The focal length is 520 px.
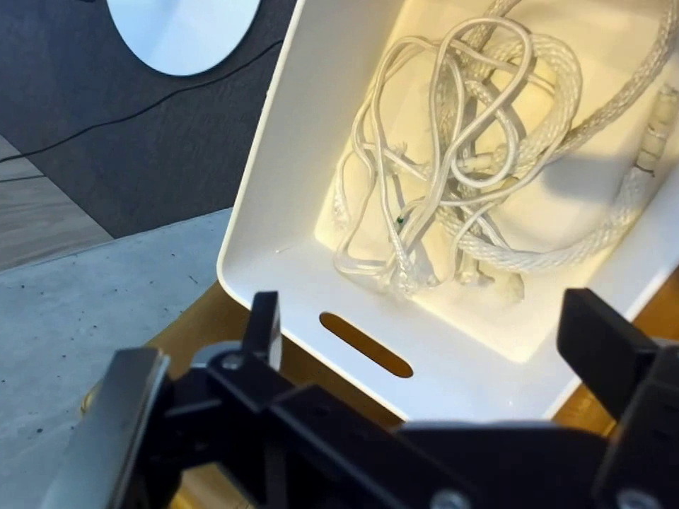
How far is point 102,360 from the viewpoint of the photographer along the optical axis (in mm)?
657

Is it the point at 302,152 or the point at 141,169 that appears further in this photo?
the point at 141,169

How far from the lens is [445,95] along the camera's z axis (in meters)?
0.484

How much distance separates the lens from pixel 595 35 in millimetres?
427

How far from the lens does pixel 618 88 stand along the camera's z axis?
425 millimetres

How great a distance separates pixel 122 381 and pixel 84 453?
0.022 m

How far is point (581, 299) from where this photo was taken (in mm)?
152

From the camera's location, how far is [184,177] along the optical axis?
1691mm

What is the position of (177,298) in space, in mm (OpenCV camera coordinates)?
(-257, 70, 814)

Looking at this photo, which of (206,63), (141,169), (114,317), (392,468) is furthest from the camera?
(141,169)

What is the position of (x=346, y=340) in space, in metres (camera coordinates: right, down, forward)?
(0.007, 0.080, 0.482)

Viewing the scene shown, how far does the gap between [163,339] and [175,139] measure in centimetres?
129.8

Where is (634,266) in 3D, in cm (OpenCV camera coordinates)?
(20.9, 0.9, 37.3)

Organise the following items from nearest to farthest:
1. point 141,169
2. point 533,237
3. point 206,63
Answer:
point 533,237 → point 206,63 → point 141,169

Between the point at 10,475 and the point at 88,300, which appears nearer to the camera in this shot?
the point at 10,475

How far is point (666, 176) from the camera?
1.369 ft

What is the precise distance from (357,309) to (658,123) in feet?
0.985

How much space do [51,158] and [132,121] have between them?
0.471 m

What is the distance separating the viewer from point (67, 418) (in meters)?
0.574

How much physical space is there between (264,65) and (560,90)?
3.824 ft

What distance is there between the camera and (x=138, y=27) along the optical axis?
5.320 feet

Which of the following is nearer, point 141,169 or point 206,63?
point 206,63

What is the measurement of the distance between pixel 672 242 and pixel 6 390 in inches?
25.26
